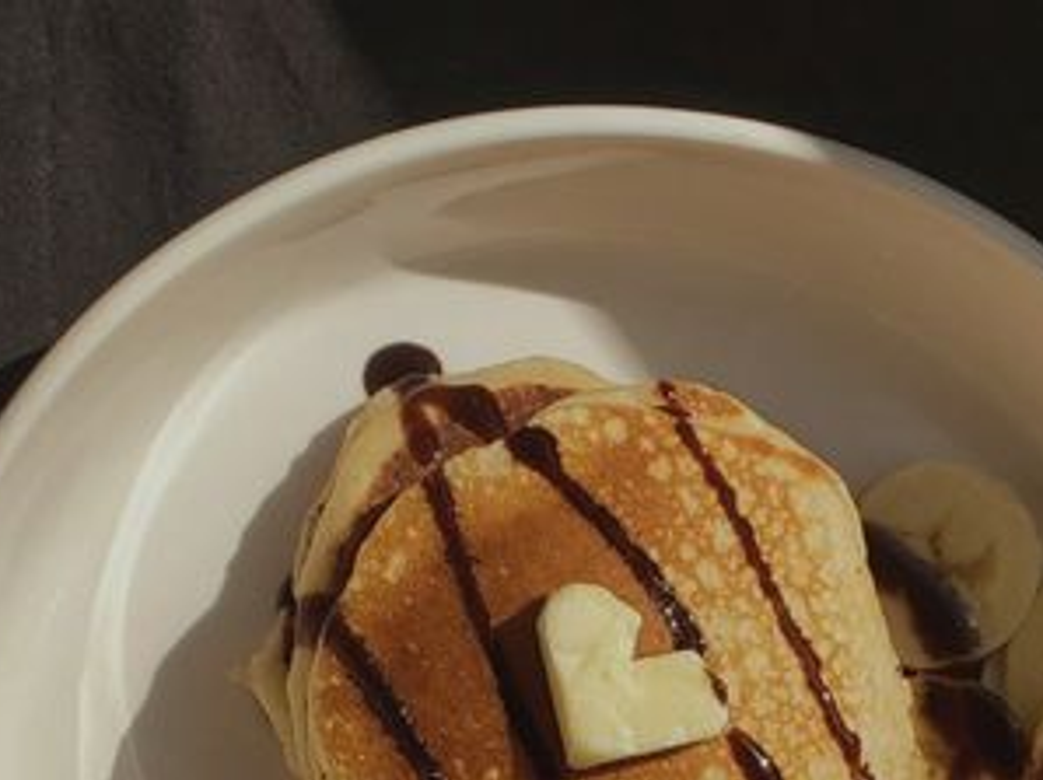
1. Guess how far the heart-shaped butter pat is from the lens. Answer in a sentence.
The range from the camera to the heart-shaped butter pat is 0.48 m.
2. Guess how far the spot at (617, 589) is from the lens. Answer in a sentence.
The range from the camera to the spot at (617, 589) is 0.49 m.
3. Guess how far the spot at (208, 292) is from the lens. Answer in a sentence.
The range from the camera to the spot at (208, 292) is 0.51 m.
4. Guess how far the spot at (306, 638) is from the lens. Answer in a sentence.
The range from the camera to the spot at (306, 638) is 0.50 m.
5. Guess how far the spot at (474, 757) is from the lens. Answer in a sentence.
The range from the camera to the spot at (474, 757) is 0.49 m.
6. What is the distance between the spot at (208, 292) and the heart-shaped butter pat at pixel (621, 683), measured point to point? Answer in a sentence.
distance from the spot at (208, 292) to the heart-shaped butter pat at pixel (621, 683) is roughly 0.09 m
